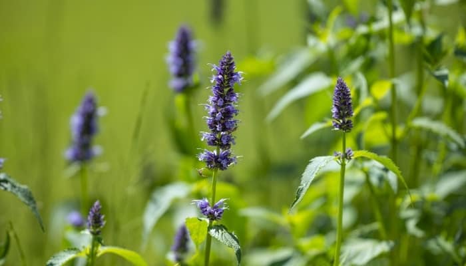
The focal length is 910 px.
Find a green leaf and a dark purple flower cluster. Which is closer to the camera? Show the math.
Green leaf: at (301, 92), depth: about 85.0 cm
Dark purple flower cluster: at (222, 114), depth: about 69.9 cm
Compare the depths: 69.9 < 85.0
Answer: dark purple flower cluster
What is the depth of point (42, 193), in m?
1.112
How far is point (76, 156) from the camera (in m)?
1.002
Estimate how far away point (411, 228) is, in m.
0.886
